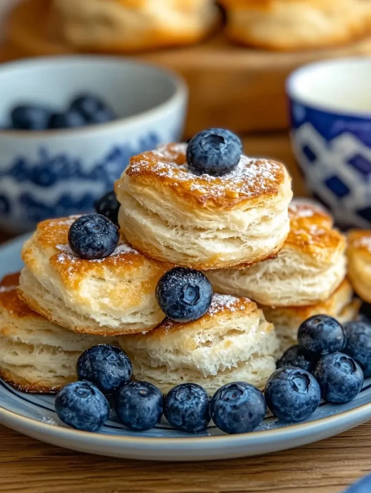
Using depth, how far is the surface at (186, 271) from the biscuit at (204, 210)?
0.020 metres
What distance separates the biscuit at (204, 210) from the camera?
0.303 metres
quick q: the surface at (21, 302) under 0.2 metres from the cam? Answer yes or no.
no
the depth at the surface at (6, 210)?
0.438 metres
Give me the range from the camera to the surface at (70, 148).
0.421 metres
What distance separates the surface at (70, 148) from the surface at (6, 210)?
0.042 metres
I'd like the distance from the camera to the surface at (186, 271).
0.307 metres
